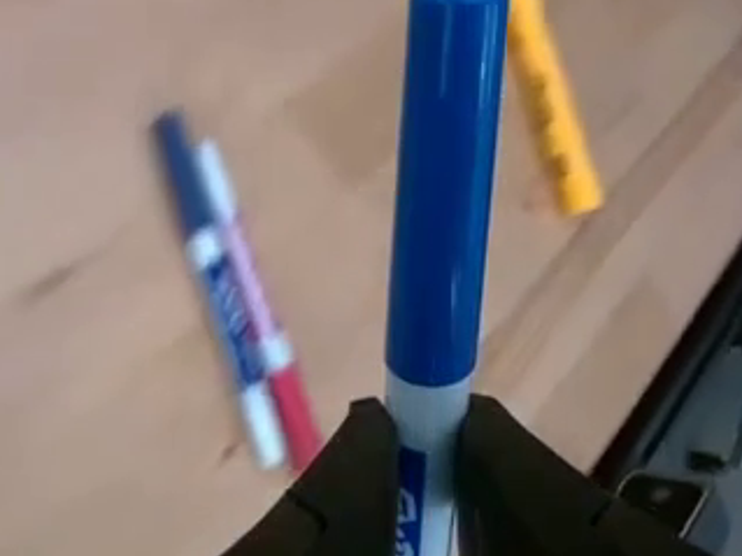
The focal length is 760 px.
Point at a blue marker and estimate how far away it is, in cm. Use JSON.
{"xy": [457, 1], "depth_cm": 7.7}
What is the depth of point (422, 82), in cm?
8.1
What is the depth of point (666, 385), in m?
0.414
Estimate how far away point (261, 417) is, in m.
0.281
